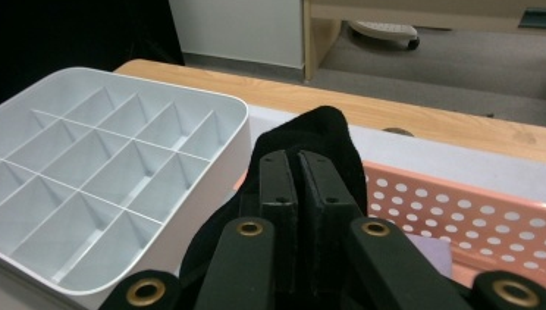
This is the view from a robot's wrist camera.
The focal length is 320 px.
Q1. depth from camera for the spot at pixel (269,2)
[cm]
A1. 141

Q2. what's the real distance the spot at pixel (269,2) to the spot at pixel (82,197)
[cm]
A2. 133

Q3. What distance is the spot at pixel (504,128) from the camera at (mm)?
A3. 420

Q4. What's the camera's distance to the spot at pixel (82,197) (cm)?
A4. 30

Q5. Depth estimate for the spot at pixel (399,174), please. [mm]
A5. 247

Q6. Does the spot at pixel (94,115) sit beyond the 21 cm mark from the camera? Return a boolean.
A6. True

